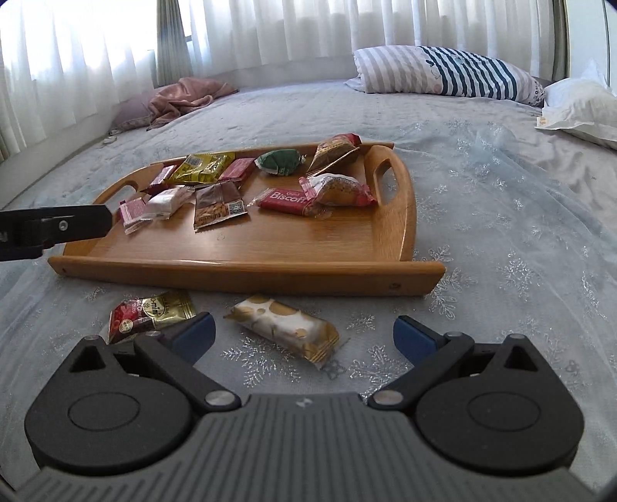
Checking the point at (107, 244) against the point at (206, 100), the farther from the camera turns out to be the point at (206, 100).
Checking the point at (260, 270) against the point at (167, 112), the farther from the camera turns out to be the point at (167, 112).
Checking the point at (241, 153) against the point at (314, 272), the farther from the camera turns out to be the point at (241, 153).
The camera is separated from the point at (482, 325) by one hundred forty-eight millimetres.
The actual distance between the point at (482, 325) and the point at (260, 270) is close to one hundred forty-four millimetres.
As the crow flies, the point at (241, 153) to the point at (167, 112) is eight hundred thirty-five millimetres.
